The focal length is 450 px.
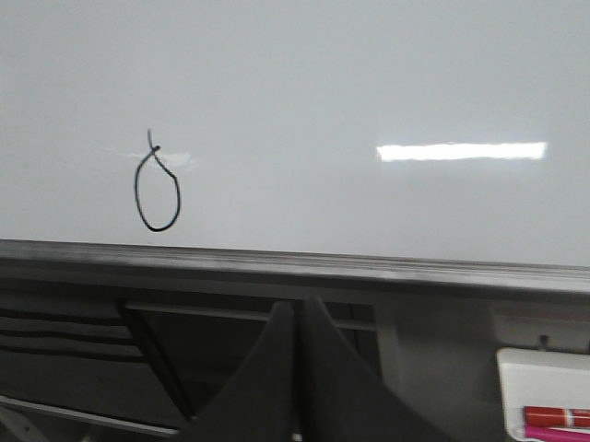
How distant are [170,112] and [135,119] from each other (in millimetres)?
36

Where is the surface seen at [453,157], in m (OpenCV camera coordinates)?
(0.112, -0.039, 0.329)

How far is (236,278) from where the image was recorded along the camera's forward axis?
394 mm

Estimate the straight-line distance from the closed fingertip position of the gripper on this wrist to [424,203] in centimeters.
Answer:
24.4

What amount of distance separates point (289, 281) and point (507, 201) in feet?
0.59

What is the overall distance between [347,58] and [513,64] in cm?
11.5

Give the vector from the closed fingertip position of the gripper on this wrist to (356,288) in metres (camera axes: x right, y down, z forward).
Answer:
(0.047, 0.032, 0.253)

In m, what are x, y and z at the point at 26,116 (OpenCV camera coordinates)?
(-0.262, -0.091, 0.439)

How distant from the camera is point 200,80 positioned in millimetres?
382

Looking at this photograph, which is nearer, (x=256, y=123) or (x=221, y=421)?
(x=221, y=421)

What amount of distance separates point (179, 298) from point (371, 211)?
0.26m

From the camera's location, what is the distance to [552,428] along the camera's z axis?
37.8cm

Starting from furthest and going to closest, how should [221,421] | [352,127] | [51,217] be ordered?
[51,217]
[352,127]
[221,421]

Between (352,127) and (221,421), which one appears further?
(352,127)

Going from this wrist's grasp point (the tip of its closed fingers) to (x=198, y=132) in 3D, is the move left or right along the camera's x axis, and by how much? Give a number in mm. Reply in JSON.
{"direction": "left", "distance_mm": 87}

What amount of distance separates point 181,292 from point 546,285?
0.35 m

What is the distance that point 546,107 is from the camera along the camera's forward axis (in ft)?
1.00

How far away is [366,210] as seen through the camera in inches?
13.89

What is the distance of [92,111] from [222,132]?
13.2 cm

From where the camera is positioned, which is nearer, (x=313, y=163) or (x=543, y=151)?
(x=543, y=151)

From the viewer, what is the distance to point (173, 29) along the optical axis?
384mm

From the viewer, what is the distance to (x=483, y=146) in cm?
32.1

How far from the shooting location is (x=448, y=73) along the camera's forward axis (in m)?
0.32

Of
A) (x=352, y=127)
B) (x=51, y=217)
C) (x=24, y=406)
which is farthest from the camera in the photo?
(x=24, y=406)

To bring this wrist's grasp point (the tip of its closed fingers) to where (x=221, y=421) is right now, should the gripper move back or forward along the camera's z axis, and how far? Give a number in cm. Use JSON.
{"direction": "back", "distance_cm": 5.1}

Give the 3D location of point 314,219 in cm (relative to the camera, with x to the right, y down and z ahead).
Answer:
(1.3, 0.7, 36.6)

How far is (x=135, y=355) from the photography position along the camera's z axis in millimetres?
589
